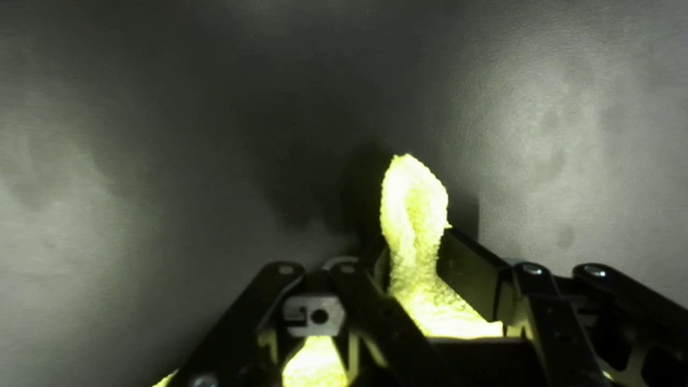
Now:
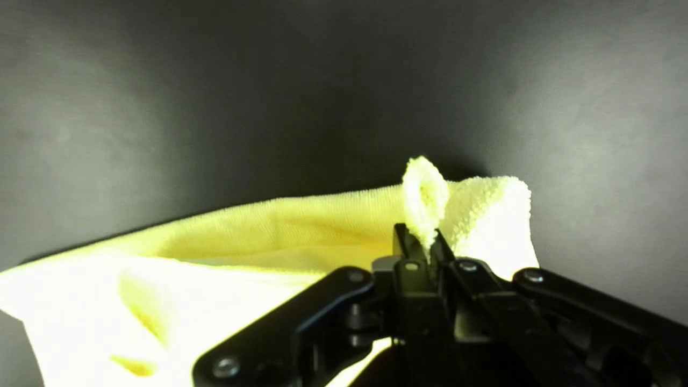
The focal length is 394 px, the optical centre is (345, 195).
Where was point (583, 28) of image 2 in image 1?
[645, 160]
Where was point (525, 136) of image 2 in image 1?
hidden
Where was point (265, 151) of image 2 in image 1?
hidden
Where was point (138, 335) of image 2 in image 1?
out of view
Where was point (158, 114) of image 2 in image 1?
[67, 302]
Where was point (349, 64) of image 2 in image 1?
[341, 222]
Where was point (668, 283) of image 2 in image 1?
out of view
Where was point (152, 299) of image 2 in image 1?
out of view
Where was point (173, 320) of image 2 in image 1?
out of view
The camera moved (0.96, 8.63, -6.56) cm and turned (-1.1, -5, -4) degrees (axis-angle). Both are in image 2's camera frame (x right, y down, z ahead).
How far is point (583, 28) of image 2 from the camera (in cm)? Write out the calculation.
Same point in image 1: (645, 160)
Lens distortion: small
Without the rotation = (645, 160) rotated by (1.1, 5, 4) degrees = (706, 173)
Shift in y = 173 - 28 = 145 px
Pixels from centre = 173 - 195 = -22 px
Depth = (focal length × move down - pixels from centre × move ahead) / shift = (394 × 8.63 - (-22) × (-6.56)) / 145 = (3400.22 - 144.32) / 145 = 3255.9 / 145 = 22.5 cm
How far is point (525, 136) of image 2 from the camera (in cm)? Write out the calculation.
Same point in image 1: hidden, so can't triangulate
Estimated depth ≈ 24.1 cm
